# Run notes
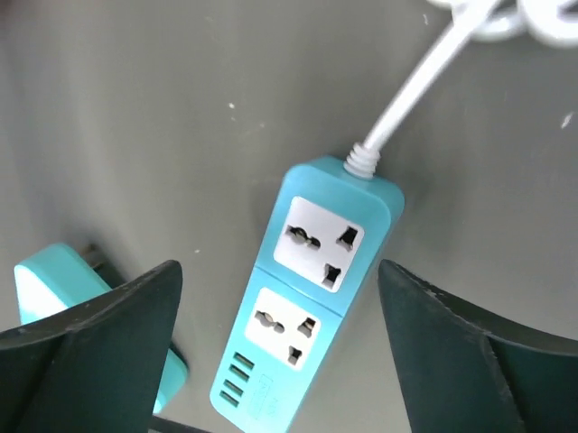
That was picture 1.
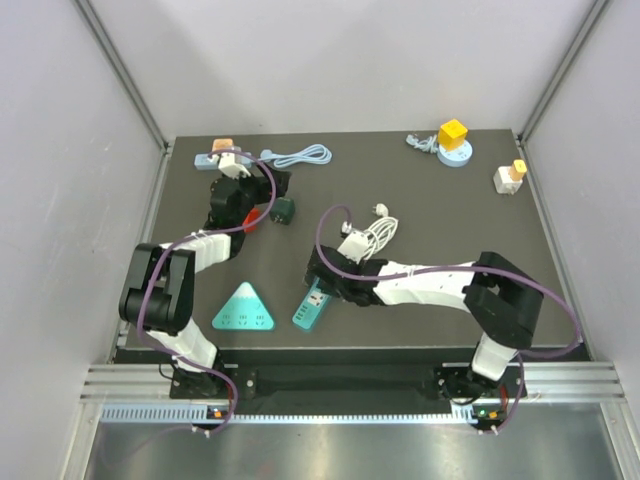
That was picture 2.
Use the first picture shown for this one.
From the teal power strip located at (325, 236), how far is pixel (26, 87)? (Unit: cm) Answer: 27.0
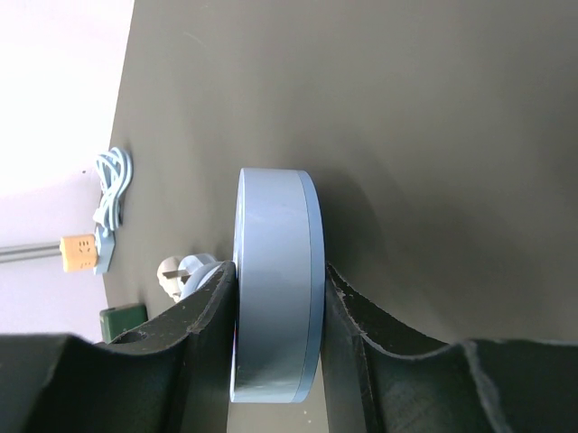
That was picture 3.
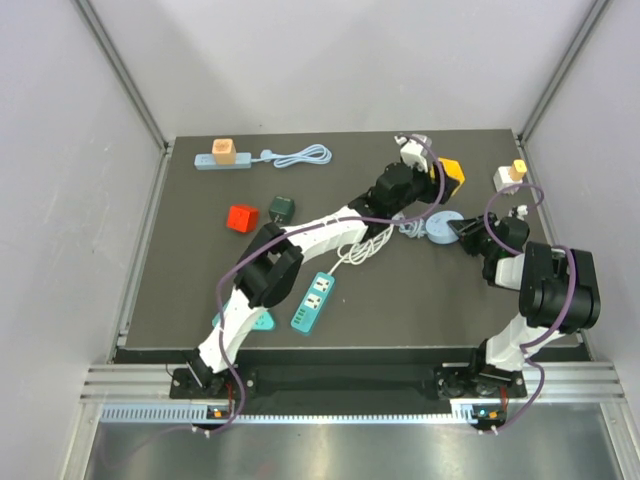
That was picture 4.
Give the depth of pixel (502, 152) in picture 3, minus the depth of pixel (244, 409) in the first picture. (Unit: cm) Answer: -9.5
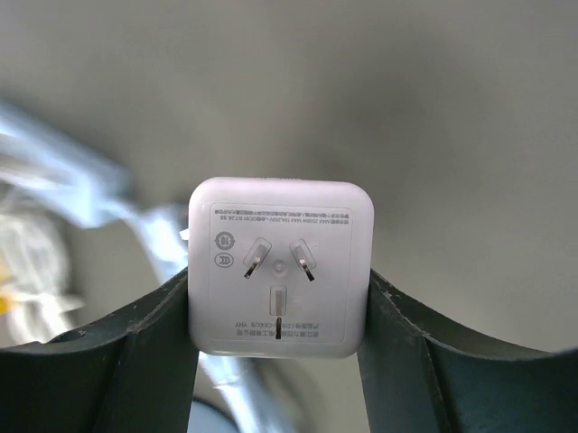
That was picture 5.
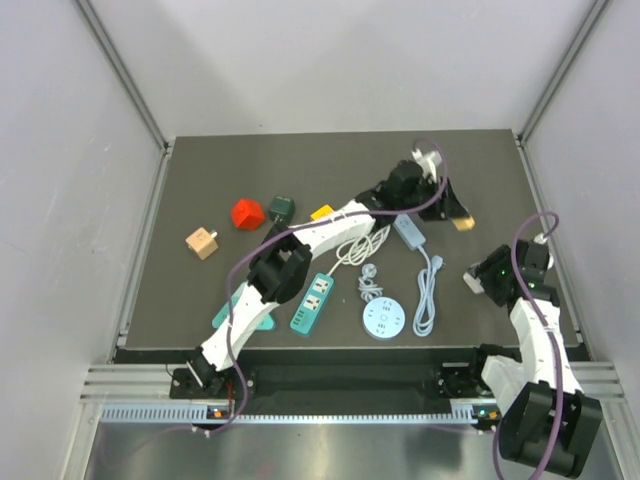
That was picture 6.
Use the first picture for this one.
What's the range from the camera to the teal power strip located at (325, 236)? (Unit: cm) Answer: 15.6
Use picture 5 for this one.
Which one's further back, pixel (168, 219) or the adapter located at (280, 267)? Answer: pixel (168, 219)
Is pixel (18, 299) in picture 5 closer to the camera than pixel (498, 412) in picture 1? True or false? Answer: False.
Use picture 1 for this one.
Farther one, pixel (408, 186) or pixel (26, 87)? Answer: pixel (26, 87)
